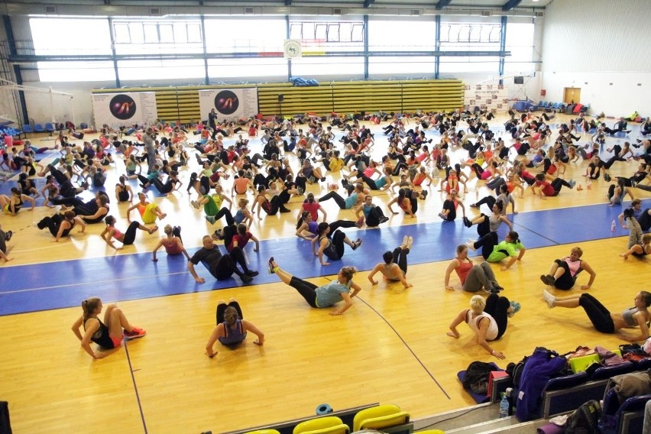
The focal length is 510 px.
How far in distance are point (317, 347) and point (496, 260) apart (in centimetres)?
514

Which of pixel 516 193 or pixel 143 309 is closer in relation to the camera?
pixel 143 309

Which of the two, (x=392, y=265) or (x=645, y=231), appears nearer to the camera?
(x=392, y=265)

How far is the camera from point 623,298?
9422mm

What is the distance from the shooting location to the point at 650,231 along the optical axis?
12812mm

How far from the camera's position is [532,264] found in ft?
36.5

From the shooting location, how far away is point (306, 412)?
6555 mm

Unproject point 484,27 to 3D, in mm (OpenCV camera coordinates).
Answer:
(13611, -16300, 43781)

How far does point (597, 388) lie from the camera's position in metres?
5.69

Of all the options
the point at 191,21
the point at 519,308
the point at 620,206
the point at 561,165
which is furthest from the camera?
the point at 191,21

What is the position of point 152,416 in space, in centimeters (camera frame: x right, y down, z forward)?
(-223, 256, 656)

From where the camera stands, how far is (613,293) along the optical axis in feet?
31.6

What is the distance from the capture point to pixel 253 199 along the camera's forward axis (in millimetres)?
17156

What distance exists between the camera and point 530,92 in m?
46.8

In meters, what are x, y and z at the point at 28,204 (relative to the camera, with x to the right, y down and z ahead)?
(-10.07, -0.43, 17.30)

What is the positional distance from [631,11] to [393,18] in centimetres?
1678

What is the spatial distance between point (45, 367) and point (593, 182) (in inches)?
704

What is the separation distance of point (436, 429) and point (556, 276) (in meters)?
5.08

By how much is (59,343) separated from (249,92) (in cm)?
3153

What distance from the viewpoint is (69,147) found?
25.1 meters

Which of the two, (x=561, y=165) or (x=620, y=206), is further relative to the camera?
(x=561, y=165)

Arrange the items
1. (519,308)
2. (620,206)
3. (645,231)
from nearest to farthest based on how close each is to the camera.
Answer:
(519,308), (645,231), (620,206)

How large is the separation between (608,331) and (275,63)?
35.9m
